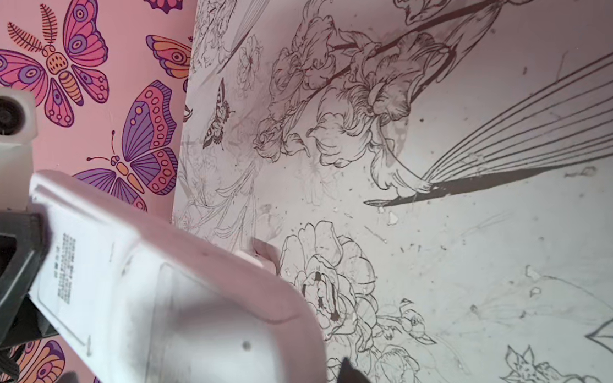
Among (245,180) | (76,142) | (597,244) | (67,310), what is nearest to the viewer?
(67,310)

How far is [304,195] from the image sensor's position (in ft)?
1.013

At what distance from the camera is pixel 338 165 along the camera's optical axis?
0.926 ft

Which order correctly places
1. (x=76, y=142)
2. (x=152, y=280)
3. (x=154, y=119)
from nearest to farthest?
(x=152, y=280) → (x=76, y=142) → (x=154, y=119)

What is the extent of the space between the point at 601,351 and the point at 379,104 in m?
0.150

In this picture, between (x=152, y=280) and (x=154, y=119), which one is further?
(x=154, y=119)

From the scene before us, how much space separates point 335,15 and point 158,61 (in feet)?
1.358

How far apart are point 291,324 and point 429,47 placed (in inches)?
7.85

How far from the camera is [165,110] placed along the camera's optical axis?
61.2 centimetres

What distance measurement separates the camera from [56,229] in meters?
0.124

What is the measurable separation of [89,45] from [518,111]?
0.576m

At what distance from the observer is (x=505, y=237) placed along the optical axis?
0.195 meters

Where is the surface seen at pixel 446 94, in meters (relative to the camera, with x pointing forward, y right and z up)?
(0.223, 0.070, 0.049)

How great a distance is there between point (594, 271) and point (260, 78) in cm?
29.3

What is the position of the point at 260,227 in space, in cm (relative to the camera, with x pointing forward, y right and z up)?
(35.6, -4.7, -3.2)

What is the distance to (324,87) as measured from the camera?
0.986 feet

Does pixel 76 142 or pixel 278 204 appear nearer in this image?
pixel 278 204

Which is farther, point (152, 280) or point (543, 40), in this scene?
point (543, 40)

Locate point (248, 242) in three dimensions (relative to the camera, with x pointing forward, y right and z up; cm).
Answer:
(36.9, -6.0, -4.7)

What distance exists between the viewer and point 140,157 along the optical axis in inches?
23.24

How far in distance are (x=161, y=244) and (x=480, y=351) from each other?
165mm

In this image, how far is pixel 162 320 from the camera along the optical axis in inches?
3.50

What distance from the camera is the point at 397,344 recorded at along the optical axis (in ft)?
0.761
